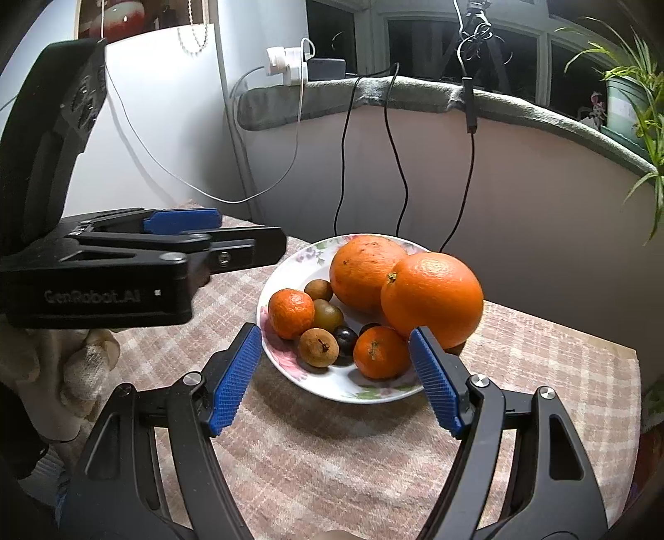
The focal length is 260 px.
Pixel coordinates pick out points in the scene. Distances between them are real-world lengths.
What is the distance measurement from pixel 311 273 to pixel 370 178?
7.98 inches

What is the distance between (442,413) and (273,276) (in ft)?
0.63

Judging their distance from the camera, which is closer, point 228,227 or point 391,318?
point 391,318

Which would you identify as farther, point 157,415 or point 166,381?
point 166,381

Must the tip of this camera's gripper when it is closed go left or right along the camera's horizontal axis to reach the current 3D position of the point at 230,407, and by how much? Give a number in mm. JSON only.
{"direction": "left", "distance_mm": 37}

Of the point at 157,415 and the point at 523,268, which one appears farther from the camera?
the point at 523,268

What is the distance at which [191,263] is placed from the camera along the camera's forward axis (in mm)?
68

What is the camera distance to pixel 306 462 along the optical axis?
0.14 m

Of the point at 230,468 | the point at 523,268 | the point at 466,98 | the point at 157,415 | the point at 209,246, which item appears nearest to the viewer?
the point at 157,415

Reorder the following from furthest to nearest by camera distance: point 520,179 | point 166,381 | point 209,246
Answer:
point 520,179 → point 166,381 → point 209,246

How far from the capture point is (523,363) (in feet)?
0.55

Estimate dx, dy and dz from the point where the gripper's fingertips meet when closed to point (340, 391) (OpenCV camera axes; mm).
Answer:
(3, 46, 20)

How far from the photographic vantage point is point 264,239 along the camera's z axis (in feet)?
0.37

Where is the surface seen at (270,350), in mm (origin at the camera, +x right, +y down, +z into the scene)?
(-46, 63, 173)

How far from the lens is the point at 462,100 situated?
22.5 centimetres

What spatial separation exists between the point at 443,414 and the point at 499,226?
31.4 cm

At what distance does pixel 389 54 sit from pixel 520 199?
0.97 metres

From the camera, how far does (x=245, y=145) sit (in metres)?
0.50

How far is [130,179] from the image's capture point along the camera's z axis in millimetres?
341

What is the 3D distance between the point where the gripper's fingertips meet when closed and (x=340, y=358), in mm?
70

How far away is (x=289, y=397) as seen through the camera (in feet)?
0.58

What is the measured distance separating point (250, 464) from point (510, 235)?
389mm

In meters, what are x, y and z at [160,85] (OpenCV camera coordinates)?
(-0.325, -0.331, 0.307)

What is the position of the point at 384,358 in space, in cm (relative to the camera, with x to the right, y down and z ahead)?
(3.1, 6.0, 15.0)

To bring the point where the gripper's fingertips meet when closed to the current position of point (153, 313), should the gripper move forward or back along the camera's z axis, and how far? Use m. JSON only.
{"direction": "back", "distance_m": 0.072}

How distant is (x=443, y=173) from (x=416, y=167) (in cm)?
4.0

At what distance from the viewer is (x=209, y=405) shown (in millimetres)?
65
